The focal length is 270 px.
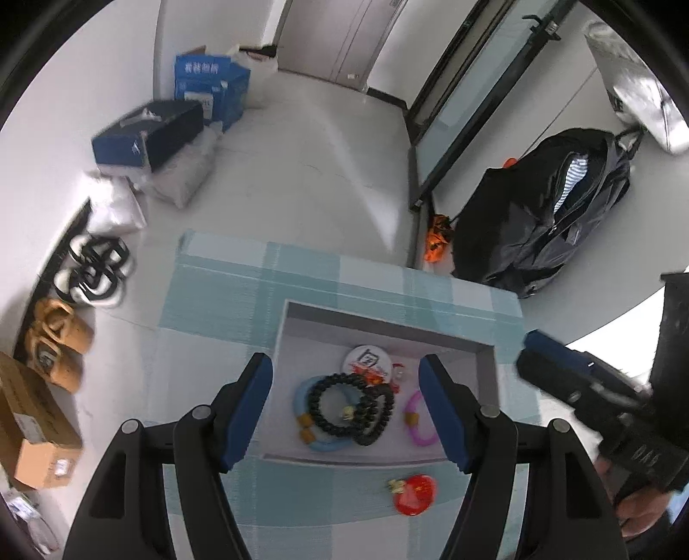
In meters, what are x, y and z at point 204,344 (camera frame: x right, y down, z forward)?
(-0.107, 0.040, 0.182)

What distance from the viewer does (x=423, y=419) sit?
21.3 cm

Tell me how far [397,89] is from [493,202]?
1.95m

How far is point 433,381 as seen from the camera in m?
0.10

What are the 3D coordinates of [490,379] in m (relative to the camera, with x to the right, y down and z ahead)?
(0.126, 0.074, 0.195)

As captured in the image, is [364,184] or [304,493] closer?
[304,493]

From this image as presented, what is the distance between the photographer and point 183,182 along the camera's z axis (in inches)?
25.23

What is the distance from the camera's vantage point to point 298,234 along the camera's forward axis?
81.3 centimetres

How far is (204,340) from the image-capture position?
0.602 feet

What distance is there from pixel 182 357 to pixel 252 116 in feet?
4.41

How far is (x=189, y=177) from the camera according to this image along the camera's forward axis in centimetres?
65.9

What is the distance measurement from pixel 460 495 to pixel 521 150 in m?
0.80

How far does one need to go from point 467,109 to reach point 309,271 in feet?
3.39

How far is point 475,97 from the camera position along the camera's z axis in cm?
73.2

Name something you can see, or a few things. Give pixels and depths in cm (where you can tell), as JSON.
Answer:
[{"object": "checked desk", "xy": [224, 302], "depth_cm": 20.4}, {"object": "grey tray", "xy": [485, 388], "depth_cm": 19.7}, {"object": "pale blue ring", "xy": [302, 401]}, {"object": "small yellowish charm", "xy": [395, 486], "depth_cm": 17.5}]

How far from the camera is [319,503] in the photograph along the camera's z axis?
155 millimetres

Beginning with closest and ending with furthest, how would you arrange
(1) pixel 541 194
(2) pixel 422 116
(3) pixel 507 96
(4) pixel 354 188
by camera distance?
(1) pixel 541 194 < (3) pixel 507 96 < (4) pixel 354 188 < (2) pixel 422 116

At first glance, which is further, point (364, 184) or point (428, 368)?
point (364, 184)
